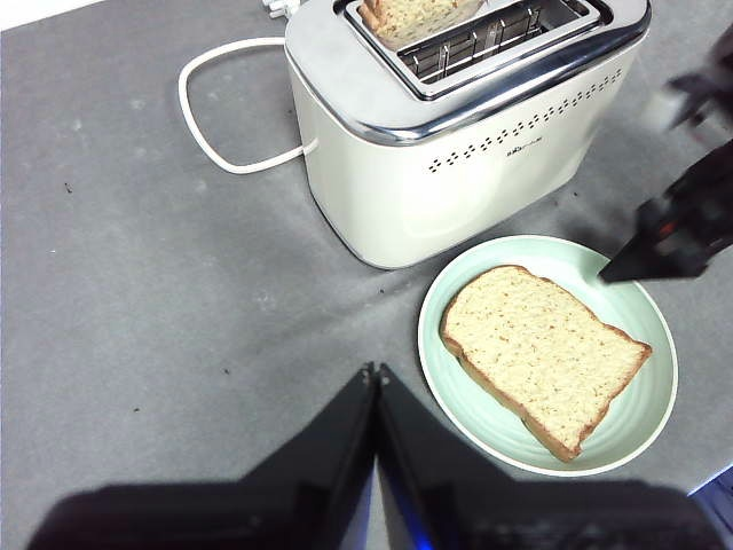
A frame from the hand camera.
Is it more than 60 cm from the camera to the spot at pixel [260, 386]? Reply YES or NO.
NO
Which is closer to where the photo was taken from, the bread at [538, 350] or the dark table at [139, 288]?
the bread
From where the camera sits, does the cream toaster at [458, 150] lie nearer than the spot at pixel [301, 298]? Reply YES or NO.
YES
